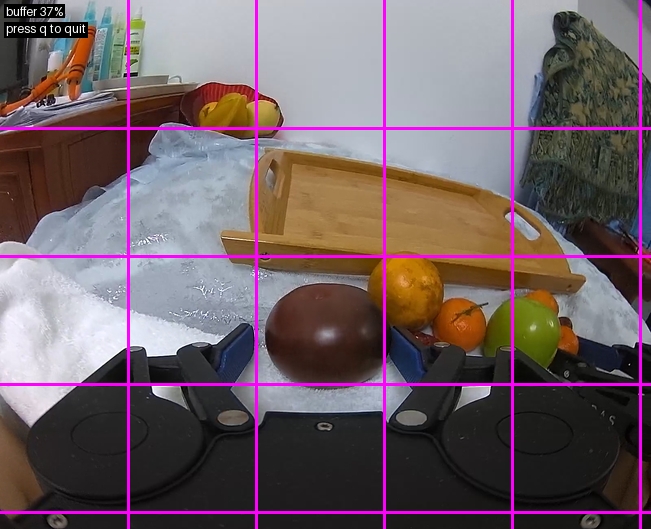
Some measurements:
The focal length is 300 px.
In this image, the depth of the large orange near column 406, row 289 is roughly 18.2 centimeters.
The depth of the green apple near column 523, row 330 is 16.0 centimeters.
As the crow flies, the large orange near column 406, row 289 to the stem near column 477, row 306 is 5.8 centimeters.
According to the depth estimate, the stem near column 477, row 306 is 19.0 centimeters from the camera.
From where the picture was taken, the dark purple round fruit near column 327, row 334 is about 13.6 centimeters away.
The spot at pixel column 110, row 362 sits 7.7 centimeters from the camera.
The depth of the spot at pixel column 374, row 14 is 56.4 centimeters.
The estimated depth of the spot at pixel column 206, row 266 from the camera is 21.6 centimeters.
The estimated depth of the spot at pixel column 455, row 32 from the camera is 57.5 centimeters.
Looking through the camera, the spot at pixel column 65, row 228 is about 22.7 centimeters away.
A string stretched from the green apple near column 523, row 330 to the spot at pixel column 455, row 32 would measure 78.2 centimeters.
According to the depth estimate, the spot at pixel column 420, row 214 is 34.8 centimeters from the camera.
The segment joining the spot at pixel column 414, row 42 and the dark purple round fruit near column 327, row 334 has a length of 77.1 centimeters.
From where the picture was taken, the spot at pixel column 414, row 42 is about 60.1 centimeters away.
